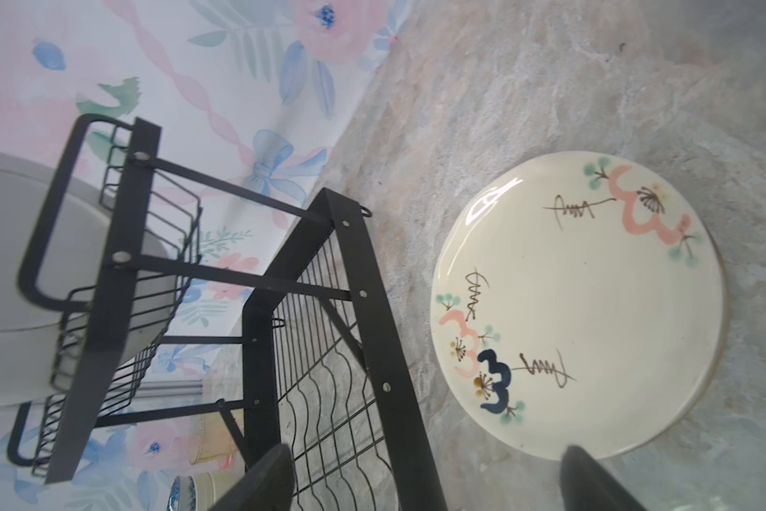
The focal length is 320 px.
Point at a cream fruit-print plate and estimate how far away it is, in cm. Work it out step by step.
Pixel: (578, 312)
Edges: (431, 311), (725, 298)
Span in the image = √((725 - 431)² + (311 - 298)²) = 294 px
Actual span ≈ 19.8 cm
Depth = focal length · actual span / span in the image = 320 · 19.8 / 294 = 21.6 cm
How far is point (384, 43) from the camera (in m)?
0.496
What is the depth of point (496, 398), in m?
0.243
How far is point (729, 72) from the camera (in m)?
0.195
